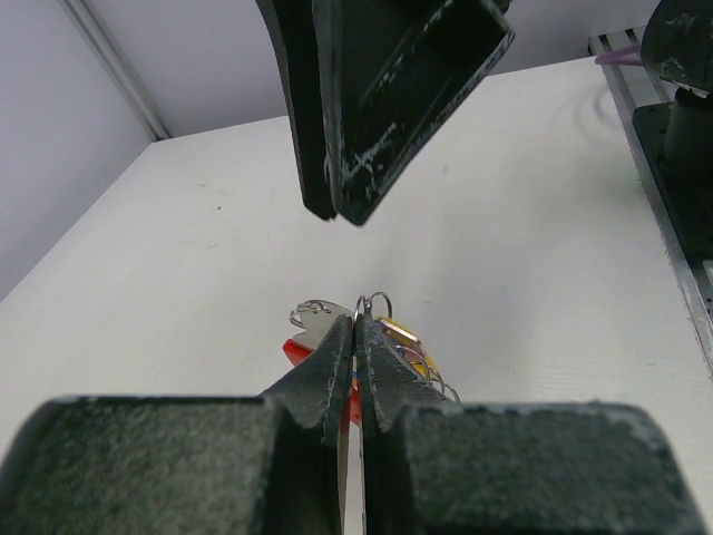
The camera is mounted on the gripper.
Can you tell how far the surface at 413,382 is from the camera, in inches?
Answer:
3.5 inches
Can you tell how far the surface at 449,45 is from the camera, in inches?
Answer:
5.7 inches
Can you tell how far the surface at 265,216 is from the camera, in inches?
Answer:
19.3 inches
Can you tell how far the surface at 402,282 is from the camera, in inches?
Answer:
14.2 inches
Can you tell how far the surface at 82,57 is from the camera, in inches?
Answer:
26.6 inches
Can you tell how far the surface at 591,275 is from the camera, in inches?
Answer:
12.2 inches
